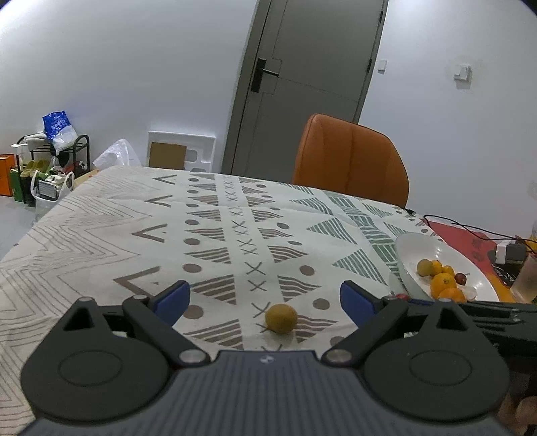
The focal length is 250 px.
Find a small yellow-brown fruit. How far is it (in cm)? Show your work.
Location: (280, 318)
Opposite edges: (265, 318), (297, 318)
Apparent size = 297 - 265 = 32 px
Real size ≈ 2.7 cm
Depth = focal length × real size / apparent size = 250 × 2.7 / 32 = 21.1 cm
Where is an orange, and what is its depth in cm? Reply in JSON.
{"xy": [455, 291], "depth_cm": 23.0}
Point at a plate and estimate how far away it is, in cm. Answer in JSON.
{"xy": [412, 247], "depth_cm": 33.9}
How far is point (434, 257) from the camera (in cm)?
34.7
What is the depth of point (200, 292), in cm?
21.6
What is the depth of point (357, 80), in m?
1.490
